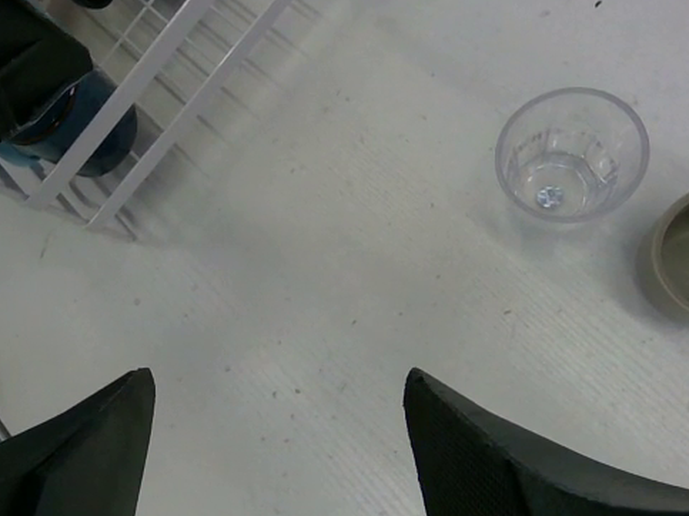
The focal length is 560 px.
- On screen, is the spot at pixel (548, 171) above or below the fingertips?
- Above.
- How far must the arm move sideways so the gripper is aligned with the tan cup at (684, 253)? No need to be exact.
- Right: 21 cm.
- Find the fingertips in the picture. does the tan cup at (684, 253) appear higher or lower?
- Higher.
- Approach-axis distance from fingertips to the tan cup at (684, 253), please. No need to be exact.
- Approximately 12 cm.
